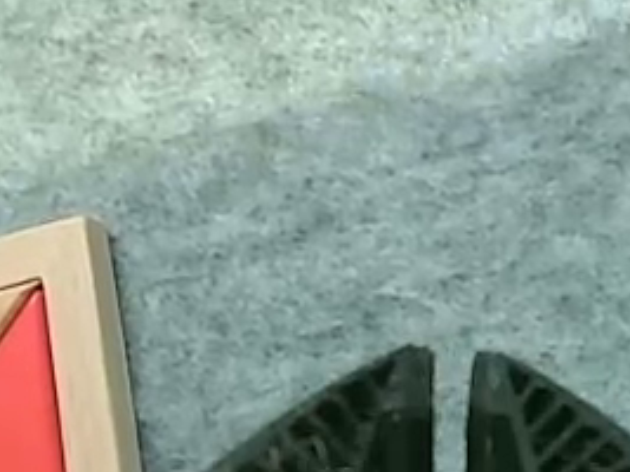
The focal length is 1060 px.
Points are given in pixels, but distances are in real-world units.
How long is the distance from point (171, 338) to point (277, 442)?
0.313 ft

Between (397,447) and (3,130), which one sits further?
(3,130)

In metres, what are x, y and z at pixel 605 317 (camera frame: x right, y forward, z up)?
(0.050, 0.182, -0.015)

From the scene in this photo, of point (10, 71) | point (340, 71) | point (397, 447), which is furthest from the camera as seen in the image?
point (10, 71)

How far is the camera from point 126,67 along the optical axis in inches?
8.68

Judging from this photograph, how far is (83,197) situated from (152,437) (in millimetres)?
49

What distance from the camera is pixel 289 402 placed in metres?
0.196

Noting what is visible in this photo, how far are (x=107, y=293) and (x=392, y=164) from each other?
0.057 metres

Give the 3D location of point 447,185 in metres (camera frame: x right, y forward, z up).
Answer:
(0.024, 0.196, 0.009)

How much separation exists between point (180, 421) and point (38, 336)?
0.029 m

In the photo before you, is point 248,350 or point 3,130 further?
point 3,130

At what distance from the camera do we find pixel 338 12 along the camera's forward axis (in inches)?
8.26

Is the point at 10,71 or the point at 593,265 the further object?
the point at 10,71

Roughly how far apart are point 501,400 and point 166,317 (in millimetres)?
97

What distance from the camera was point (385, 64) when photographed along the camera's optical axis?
205 mm

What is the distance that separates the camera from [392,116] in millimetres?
202

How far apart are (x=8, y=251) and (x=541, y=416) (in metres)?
0.122

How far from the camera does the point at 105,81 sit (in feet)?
0.726

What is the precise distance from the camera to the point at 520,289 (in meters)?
0.188

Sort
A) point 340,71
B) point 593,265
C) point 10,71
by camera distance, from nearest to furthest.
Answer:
point 593,265
point 340,71
point 10,71

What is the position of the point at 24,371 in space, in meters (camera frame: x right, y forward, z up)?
(-0.050, 0.202, -0.024)

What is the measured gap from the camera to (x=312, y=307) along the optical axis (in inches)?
7.81

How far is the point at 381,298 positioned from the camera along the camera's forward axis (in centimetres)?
19.5
